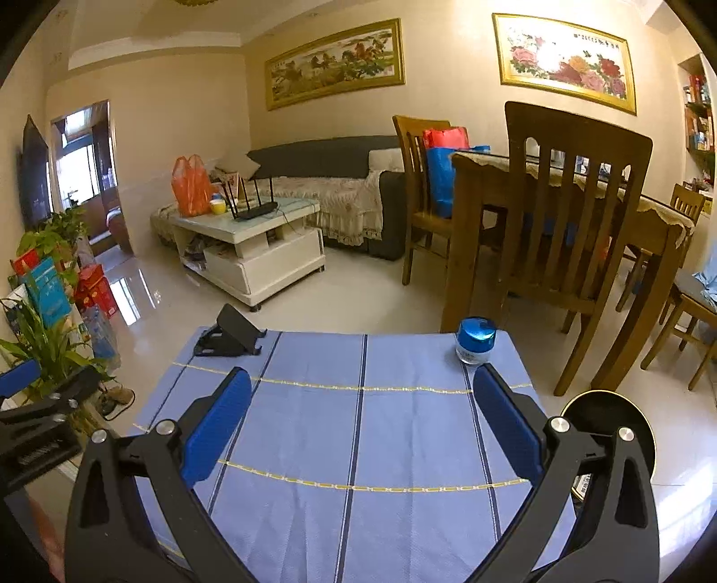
**I'm trying to figure out if the spot at pixel (447, 468) or the spot at pixel (476, 92) is closer to the camera. Which?
1: the spot at pixel (447, 468) 2: the spot at pixel (476, 92)**
1

**depth check: the spot at pixel (275, 479) vs the spot at pixel (296, 73), which is farther
1: the spot at pixel (296, 73) 2: the spot at pixel (275, 479)**
1

**Can you tell how far the spot at pixel (537, 334) is from the camera?
1: 67cm 2: 41cm 3: 109cm**
3

**camera to the spot at pixel (310, 315) distance pls
1: 133cm 2: 31cm 3: 15cm 4: 64cm**
1

